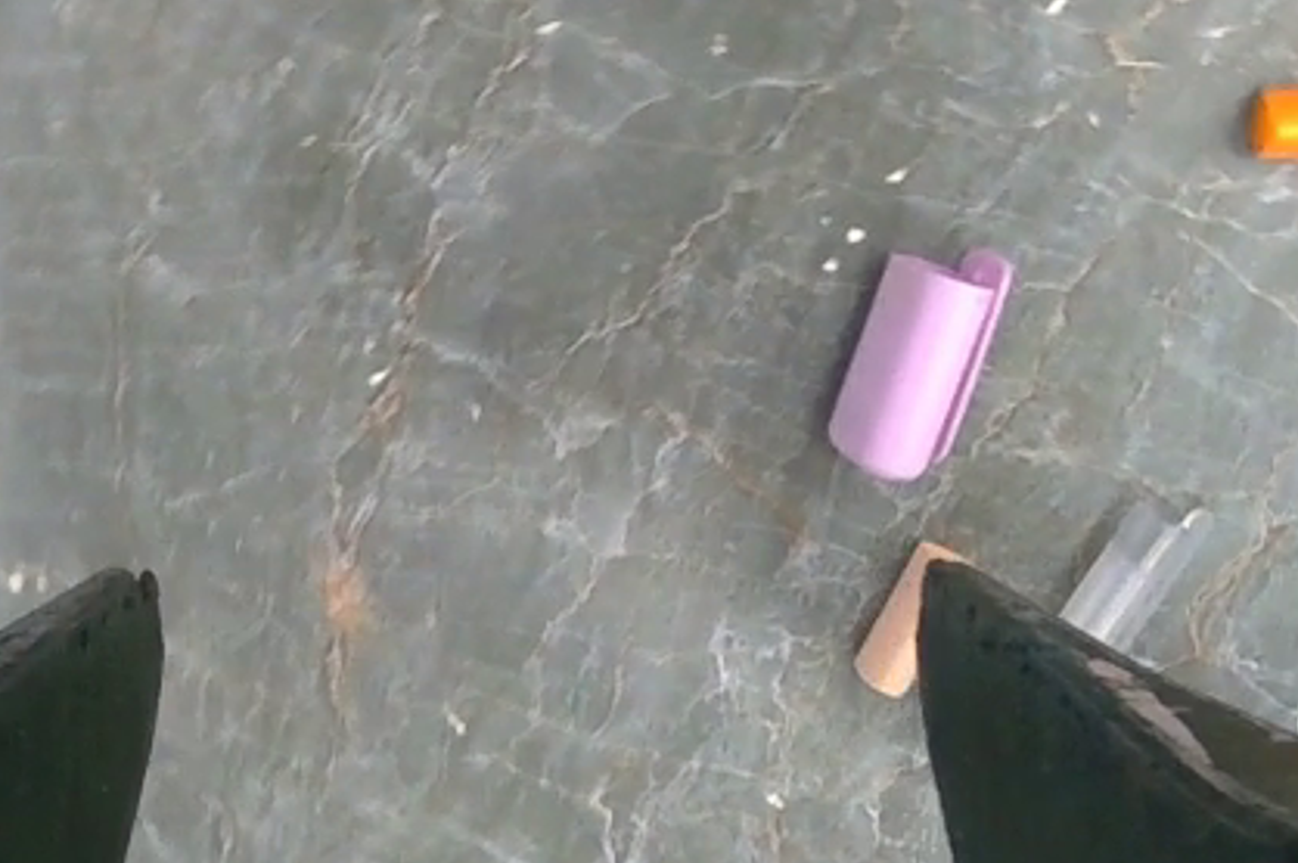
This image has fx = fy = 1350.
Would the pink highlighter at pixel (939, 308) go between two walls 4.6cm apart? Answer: Yes.
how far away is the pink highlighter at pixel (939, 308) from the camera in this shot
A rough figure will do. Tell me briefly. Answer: The pink highlighter at pixel (939, 308) is at a depth of 24cm.
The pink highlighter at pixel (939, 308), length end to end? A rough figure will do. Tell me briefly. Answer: Measured end to end, the pink highlighter at pixel (939, 308) is approximately 4cm.
